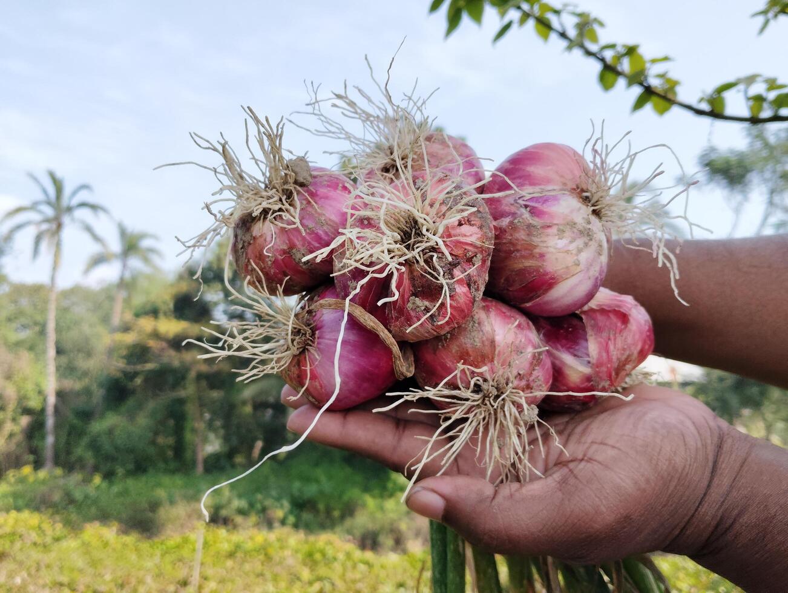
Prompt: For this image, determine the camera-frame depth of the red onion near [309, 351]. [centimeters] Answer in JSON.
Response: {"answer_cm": 29.0}

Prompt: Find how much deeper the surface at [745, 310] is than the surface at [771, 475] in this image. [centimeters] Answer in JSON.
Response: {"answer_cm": 9.5}

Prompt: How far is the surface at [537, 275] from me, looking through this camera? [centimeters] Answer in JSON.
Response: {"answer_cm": 27.3}

